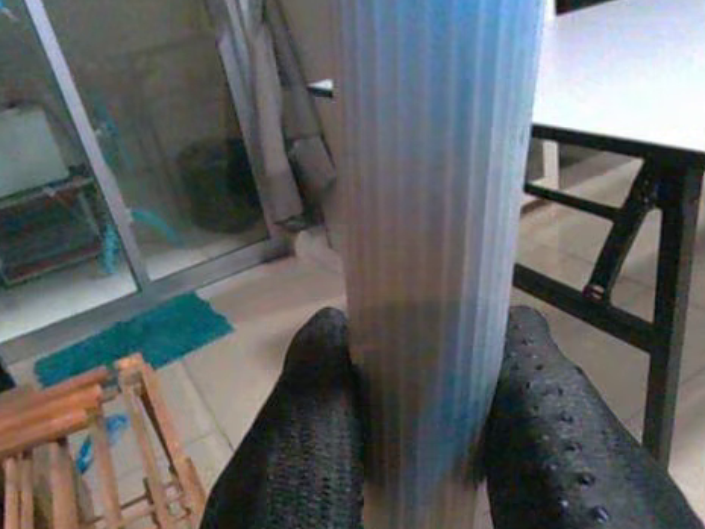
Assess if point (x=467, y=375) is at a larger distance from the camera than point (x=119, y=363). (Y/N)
N
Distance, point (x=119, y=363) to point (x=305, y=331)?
Around 76.7 cm
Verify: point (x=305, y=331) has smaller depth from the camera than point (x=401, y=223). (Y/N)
N
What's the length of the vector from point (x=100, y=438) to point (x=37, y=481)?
Around 7.6 cm
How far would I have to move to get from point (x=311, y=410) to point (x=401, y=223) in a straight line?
Around 2.9 cm
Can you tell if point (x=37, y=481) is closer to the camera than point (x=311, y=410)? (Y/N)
N
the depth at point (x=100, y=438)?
Around 68.3 cm
